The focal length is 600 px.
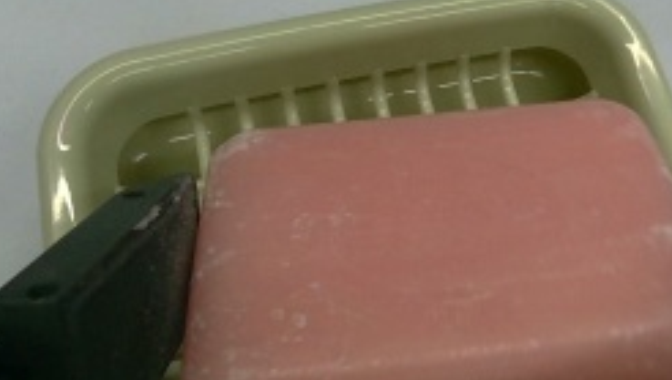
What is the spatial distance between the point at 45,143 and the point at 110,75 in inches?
0.67

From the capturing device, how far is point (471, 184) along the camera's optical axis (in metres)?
0.079

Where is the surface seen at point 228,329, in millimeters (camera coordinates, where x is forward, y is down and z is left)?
(71, 16, 12)

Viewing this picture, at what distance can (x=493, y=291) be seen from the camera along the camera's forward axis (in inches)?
2.73

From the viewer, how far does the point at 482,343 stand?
0.066 metres

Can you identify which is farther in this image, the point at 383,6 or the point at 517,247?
the point at 383,6

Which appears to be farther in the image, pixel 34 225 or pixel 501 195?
pixel 34 225

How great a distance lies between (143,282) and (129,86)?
54 millimetres

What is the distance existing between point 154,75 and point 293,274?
62 millimetres

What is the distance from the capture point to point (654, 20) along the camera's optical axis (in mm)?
156

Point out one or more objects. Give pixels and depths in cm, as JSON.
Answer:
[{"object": "cream ribbed soap dish", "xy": [356, 50], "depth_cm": 12.2}]

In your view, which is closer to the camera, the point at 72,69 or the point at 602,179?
the point at 602,179

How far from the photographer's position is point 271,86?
125 mm

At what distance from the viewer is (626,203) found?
0.245 ft

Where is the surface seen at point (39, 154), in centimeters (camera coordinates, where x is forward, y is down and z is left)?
(11.2, -0.7, 5.3)

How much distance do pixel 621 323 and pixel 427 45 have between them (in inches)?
2.97

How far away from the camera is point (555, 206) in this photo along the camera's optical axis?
7.5 cm

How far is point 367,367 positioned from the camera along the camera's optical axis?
2.59 inches
